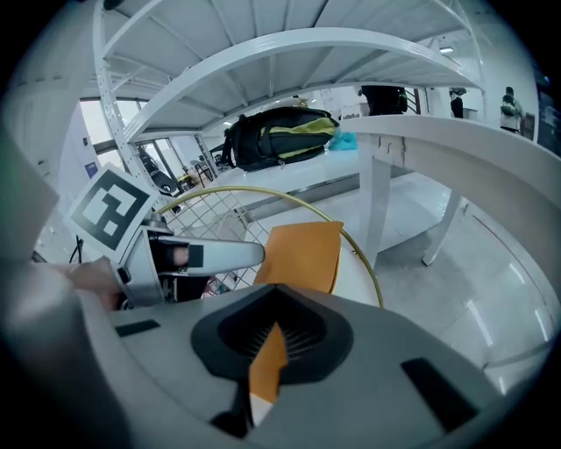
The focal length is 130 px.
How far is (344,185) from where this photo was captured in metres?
1.004

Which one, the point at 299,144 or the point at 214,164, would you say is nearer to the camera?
the point at 299,144

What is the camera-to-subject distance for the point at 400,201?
2.454ft

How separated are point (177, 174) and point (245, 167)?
18.100 feet

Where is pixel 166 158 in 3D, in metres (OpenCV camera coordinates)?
(-4.223, -2.362, 3.714)

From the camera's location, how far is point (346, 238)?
0.317 metres

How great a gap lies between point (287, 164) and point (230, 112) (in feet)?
1.963

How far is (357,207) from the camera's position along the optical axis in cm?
85.1

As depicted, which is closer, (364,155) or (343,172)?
(364,155)

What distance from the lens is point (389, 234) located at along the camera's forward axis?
598mm

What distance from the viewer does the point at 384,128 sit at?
0.376ft

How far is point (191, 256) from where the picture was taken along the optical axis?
0.100m

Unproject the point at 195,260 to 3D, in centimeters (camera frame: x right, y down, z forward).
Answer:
(-7.4, 3.4, 10.1)

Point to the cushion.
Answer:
(302, 250)

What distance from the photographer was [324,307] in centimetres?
6.7

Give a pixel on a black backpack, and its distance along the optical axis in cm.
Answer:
(280, 131), 39.6 cm

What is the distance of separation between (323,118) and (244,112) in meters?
0.588

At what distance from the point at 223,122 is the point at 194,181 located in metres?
4.625

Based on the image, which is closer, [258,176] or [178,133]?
[258,176]
